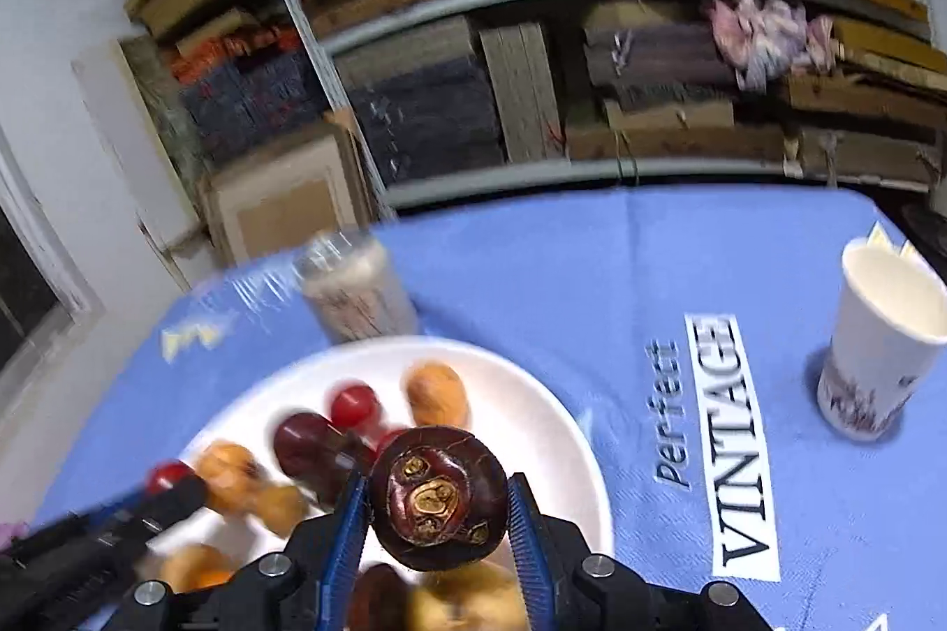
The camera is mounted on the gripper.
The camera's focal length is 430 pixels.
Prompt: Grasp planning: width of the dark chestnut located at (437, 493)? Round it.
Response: 4 cm

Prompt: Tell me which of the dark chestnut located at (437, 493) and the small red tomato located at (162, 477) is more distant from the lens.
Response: the small red tomato

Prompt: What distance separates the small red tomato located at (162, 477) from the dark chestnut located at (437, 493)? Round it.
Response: 15 cm

